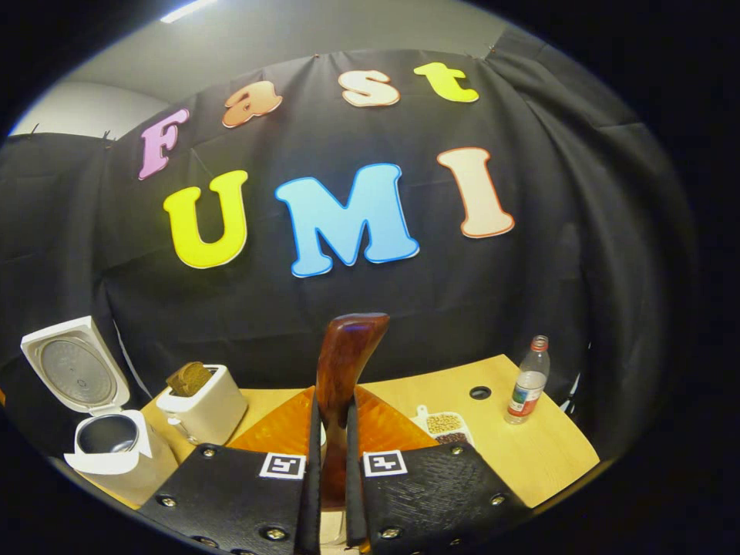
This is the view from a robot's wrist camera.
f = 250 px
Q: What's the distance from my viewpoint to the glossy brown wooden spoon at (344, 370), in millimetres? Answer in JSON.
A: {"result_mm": 111}
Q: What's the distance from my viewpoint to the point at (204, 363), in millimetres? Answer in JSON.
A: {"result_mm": 710}
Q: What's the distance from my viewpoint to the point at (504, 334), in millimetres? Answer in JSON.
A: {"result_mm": 697}
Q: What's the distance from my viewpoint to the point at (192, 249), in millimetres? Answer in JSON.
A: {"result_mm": 661}
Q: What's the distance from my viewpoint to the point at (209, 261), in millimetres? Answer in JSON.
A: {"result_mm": 674}
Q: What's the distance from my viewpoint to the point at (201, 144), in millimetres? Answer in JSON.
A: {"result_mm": 638}
